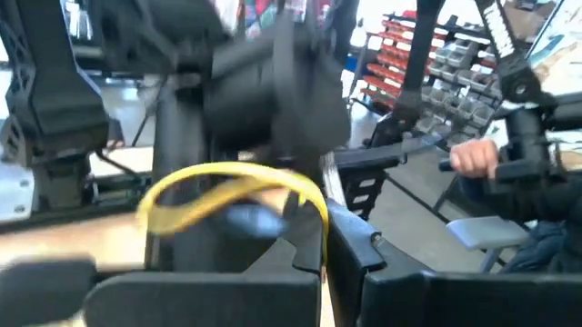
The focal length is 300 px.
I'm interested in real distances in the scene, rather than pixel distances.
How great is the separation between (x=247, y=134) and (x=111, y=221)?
1.017ft

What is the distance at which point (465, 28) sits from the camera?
283.6 cm

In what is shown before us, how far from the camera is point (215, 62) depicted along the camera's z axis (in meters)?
0.17

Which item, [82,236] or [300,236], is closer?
[300,236]

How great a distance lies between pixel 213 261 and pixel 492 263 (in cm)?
101.1

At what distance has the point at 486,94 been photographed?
2.92 m

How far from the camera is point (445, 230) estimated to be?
201.9cm

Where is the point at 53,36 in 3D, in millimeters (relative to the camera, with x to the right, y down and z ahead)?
(-230, -125, 280)

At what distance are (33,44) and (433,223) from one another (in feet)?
7.28

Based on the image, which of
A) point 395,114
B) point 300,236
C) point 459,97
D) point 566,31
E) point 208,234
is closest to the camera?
point 300,236

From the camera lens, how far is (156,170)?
18.0 cm

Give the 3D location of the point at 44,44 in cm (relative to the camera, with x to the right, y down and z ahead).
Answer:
(-23.4, -11.5, 27.4)

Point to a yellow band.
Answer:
[232,193]

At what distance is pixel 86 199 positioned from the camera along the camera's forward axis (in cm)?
36.5

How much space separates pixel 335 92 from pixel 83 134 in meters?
0.29

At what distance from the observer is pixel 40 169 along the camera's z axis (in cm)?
31.9

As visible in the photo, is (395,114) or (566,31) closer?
(395,114)

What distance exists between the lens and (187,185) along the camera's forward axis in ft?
0.54
